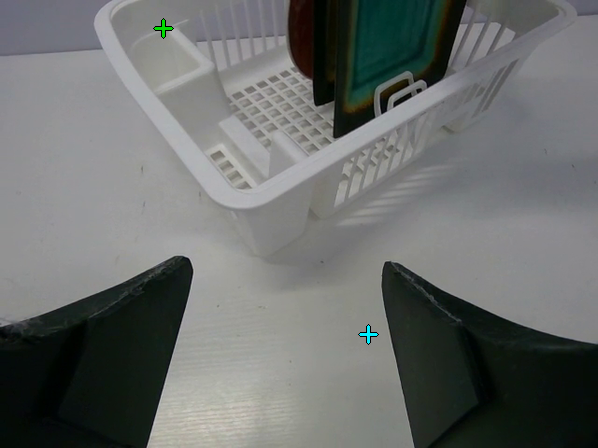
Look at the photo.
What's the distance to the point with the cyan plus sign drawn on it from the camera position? The point with the cyan plus sign drawn on it sits about 34.2 centimetres away.
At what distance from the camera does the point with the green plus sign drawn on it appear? The depth is 41.2 centimetres.
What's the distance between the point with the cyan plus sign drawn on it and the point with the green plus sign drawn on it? Somewhere around 39.9 centimetres.
